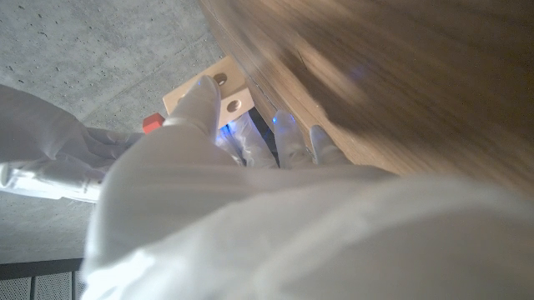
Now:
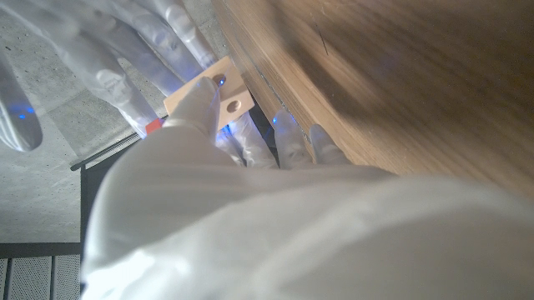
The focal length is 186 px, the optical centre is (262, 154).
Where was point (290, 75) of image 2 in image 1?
[280, 86]
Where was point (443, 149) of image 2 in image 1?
[411, 157]
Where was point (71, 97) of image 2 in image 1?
[80, 120]
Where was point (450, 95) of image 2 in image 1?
[407, 111]
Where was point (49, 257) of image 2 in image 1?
[69, 273]
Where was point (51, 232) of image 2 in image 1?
[69, 248]
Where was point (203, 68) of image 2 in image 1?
hidden
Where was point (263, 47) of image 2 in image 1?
[254, 59]
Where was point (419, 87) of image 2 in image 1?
[382, 102]
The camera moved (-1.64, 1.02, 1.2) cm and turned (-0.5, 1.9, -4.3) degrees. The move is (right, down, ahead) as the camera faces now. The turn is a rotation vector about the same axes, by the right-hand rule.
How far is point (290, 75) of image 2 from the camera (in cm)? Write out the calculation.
Match in image 1: (280, 86)
Lens distortion: small, but non-square pixels can throw off triangulation
Depth by eye ≈ 27.5 cm
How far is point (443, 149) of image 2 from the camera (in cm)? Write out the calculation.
Match in image 1: (411, 157)
Lens distortion: small
Without the rotation = (411, 157) rotated by (0.5, -1.9, 4.3) degrees = (401, 166)
Shift in x = 401 − 443 = -42 px
Pixels from centre = 401 − 262 = 139 px
Depth = (focal length × move right − pixels from centre × move ahead) ÷ shift = (186 × (-1.64) − 139 × 1.2) ÷ (-42) = (-305.04 − 166.8) ÷ (-42) = -471.84 ÷ (-42) = 11.2 cm
